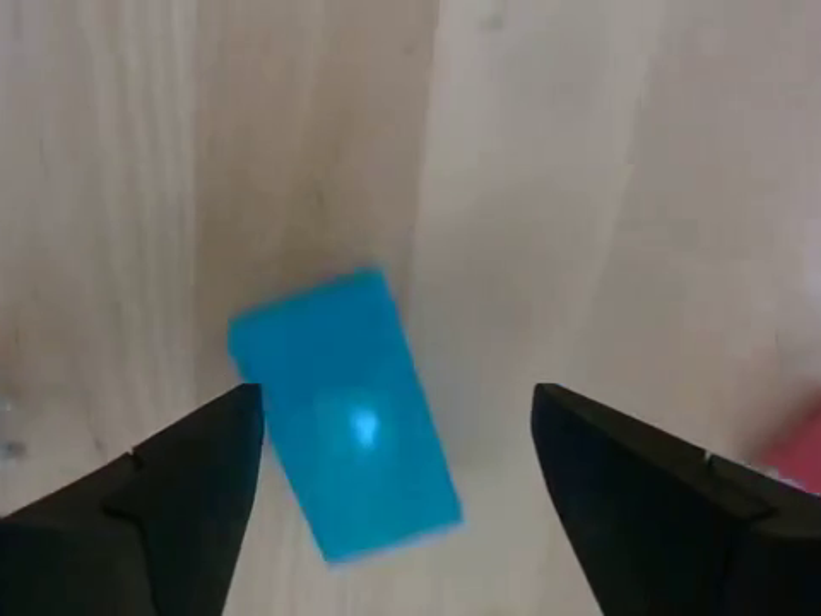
Pointing the fingers straight at the light blue block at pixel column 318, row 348 calls for a shift of 1.6 centimetres to the left and 0.9 centimetres up.
The light blue block appears at a camera distance of 11.3 centimetres.
